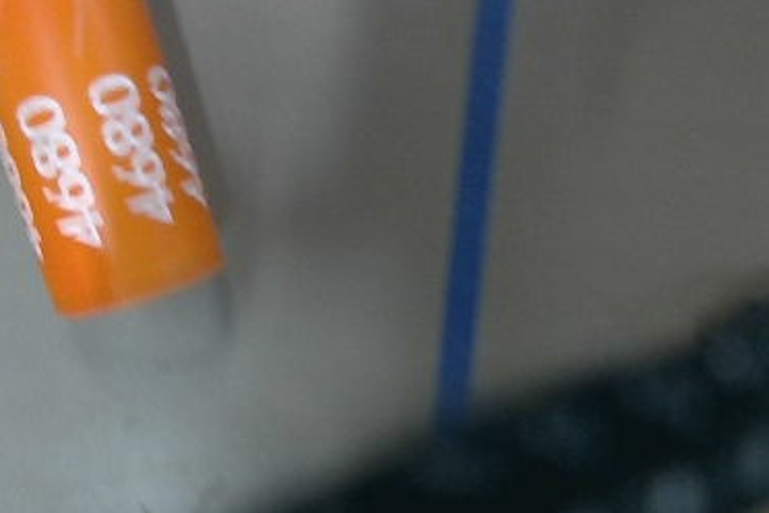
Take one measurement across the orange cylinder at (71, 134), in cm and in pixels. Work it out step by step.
Actual size ~ 4.4 cm
Edges: (1, 156), (175, 103)
Size in the image = sqrt((175 - 1)**2 + (156 - 103)**2) = 182 px
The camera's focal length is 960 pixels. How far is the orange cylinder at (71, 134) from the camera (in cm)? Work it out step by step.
Depth = focal length * actual size / size in the image = 960 * 4.4 / 182 = 23.2 cm
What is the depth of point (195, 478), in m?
0.283
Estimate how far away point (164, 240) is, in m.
0.232
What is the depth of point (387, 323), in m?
0.276
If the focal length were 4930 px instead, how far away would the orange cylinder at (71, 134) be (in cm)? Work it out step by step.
Depth = focal length * actual size / size in the image = 4930 * 4.4 / 182 = 119.2 cm
